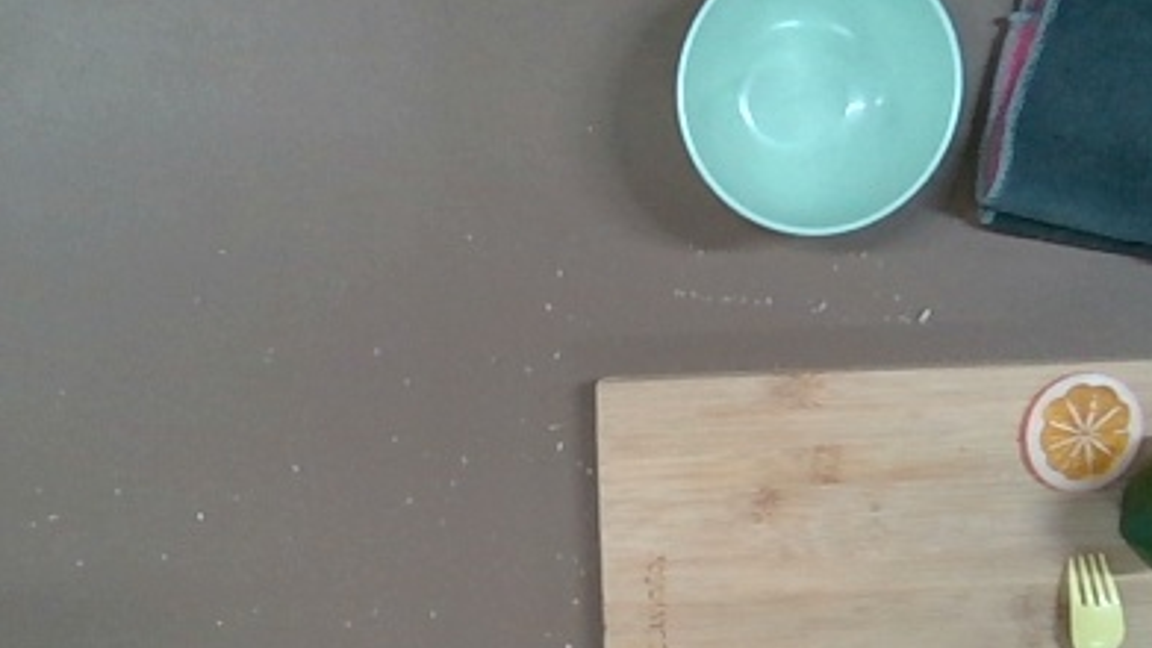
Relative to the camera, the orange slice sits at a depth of 0.537 meters.
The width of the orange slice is 0.056 meters.
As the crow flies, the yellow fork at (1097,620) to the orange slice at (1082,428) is 0.095 meters.
